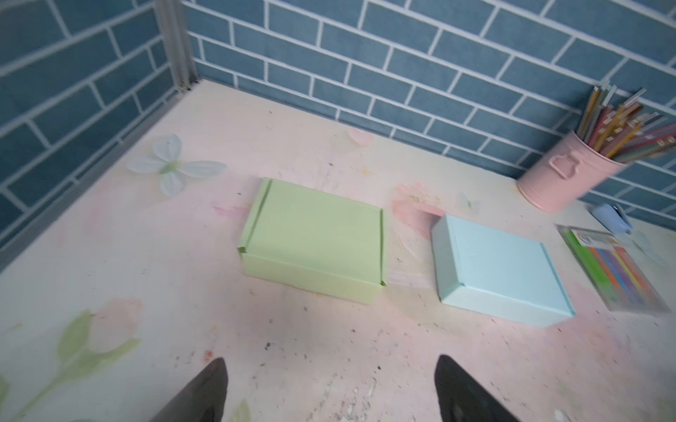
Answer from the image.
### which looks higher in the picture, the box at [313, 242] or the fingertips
the box at [313, 242]

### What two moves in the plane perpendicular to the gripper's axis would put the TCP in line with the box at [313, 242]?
1.4 centimetres left; 4.1 centimetres down

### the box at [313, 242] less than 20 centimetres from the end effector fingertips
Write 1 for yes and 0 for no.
1

